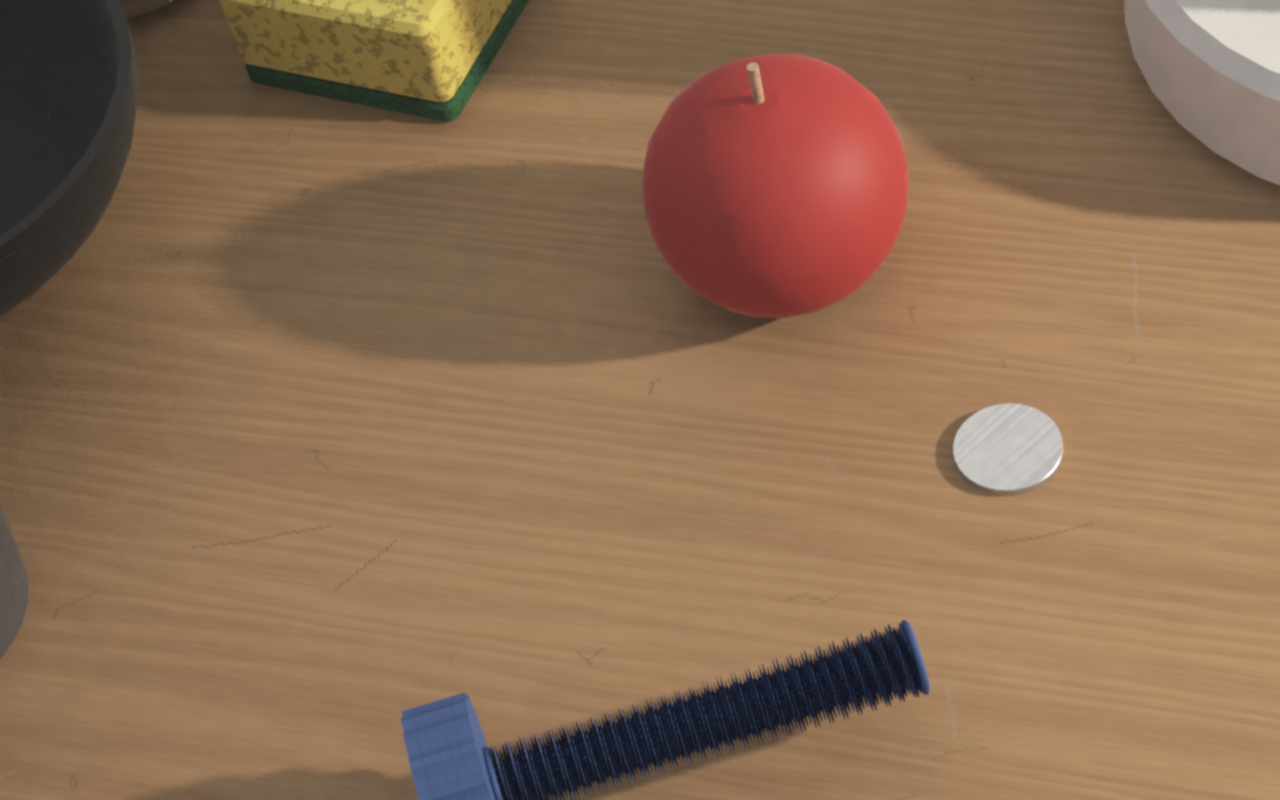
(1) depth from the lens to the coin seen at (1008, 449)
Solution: About 59.1 centimeters.
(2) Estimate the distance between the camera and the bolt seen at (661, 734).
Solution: About 53.5 centimeters.
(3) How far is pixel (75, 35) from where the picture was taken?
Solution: 68.8 centimeters from the camera.
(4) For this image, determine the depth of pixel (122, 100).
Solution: 63.9 centimeters.
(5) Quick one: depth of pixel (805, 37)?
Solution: The depth is 68.2 centimeters.
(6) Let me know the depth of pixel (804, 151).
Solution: Looks like 58.7 centimeters.
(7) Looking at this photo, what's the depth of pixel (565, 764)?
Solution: It's about 53.5 centimeters away.
